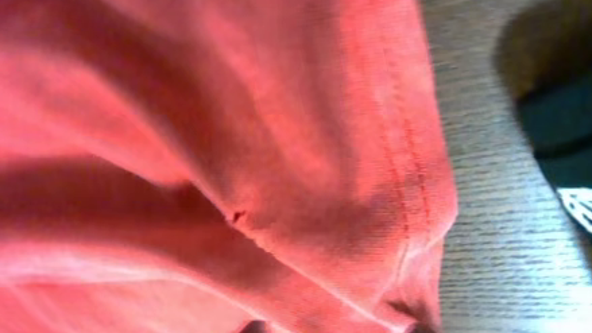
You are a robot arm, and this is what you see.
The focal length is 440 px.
Roughly how far is the spot at x=309, y=116 from the spot at x=233, y=109 in the actual scene, in mm? Just the number.
23
Looking at this photo, is the spot at x=256, y=140 farther from the camera than the spot at x=135, y=189? Yes or no?
No
Measured from the camera, is the spot at x=37, y=201 farther than the spot at x=233, y=109? Yes or no?
Yes
what depth is the spot at x=259, y=120 at
(in mm) Just the number.
128
How far back from the lens is the spot at x=309, y=116, in mm? Just the number.
122
